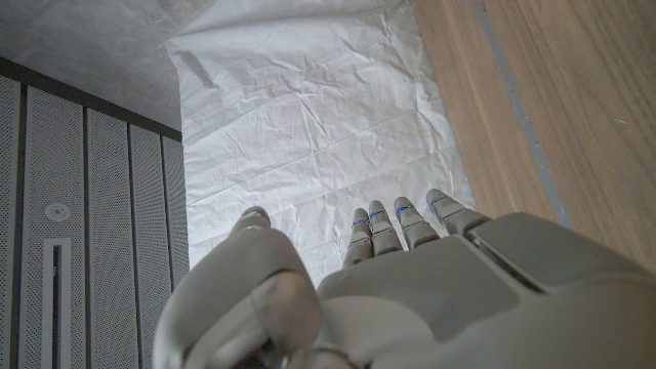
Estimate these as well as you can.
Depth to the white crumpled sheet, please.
26.2 inches

